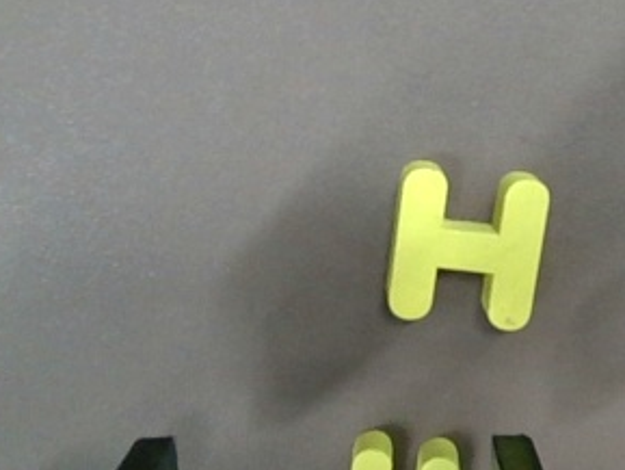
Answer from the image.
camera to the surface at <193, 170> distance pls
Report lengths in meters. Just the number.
0.176

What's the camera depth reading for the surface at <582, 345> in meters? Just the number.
0.179

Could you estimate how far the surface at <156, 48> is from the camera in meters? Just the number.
0.169

